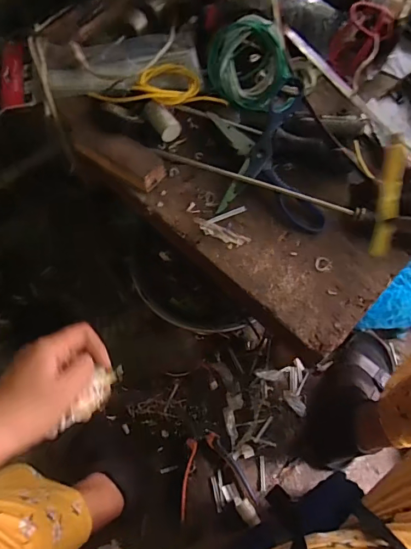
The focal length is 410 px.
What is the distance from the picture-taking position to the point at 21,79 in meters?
0.552

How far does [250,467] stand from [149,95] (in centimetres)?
61.3

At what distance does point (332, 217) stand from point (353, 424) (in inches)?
14.31

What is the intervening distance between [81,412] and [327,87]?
1.709 ft

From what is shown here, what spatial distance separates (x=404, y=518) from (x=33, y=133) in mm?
846

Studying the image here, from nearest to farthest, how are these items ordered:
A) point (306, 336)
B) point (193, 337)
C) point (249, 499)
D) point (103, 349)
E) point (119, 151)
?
point (103, 349) < point (306, 336) < point (119, 151) < point (249, 499) < point (193, 337)

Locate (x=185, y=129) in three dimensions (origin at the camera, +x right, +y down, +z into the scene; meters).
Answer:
(-0.027, -0.198, 0.568)

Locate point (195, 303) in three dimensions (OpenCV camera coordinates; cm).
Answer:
(-1.7, 5.0, 72.3)

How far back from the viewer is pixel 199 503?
27.44 inches

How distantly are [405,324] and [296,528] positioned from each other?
1.384ft

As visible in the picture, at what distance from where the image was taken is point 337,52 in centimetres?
59.7

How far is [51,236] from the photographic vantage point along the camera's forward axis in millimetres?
844

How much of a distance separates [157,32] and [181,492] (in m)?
0.723

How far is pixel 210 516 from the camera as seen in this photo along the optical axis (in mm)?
686

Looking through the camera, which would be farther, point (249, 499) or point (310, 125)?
point (249, 499)

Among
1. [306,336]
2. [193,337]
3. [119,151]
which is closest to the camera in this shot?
[306,336]

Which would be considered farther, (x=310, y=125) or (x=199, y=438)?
(x=199, y=438)

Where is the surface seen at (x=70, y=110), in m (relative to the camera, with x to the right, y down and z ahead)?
(-0.178, -0.216, 0.544)

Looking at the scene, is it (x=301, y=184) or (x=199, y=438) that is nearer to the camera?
(x=301, y=184)

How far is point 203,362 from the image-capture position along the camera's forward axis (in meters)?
0.770

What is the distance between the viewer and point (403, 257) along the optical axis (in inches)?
20.06

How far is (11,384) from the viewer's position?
0.323m

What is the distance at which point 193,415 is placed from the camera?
74.9cm
